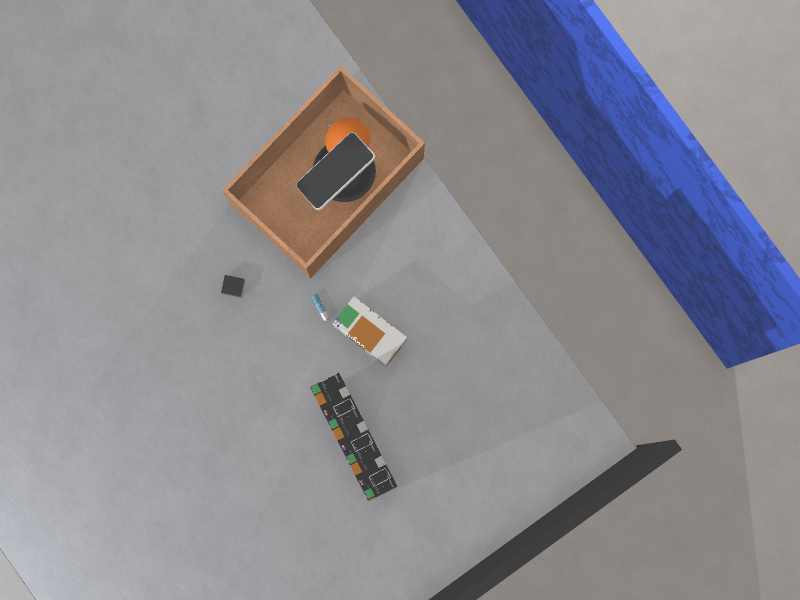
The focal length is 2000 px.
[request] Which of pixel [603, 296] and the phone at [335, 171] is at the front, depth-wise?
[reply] phone at [335, 171]
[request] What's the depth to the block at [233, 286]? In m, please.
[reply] 3.58
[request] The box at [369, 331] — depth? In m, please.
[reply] 3.52
